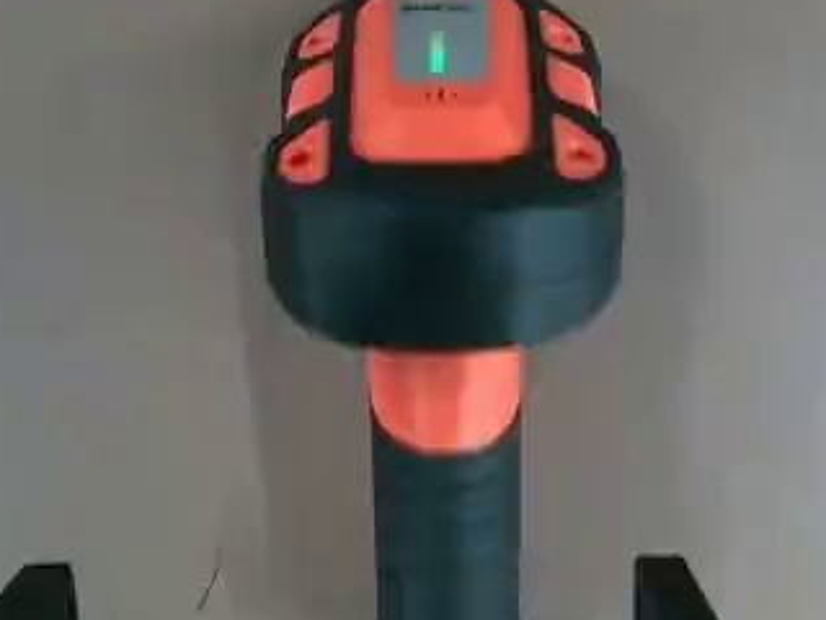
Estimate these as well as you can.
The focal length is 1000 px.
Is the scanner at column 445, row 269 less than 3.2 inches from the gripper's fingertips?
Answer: Yes
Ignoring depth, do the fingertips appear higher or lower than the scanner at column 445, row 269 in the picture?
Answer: Lower
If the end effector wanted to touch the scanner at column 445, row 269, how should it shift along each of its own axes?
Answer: Right 0.5 inches, up 1.7 inches and forward 0.9 inches
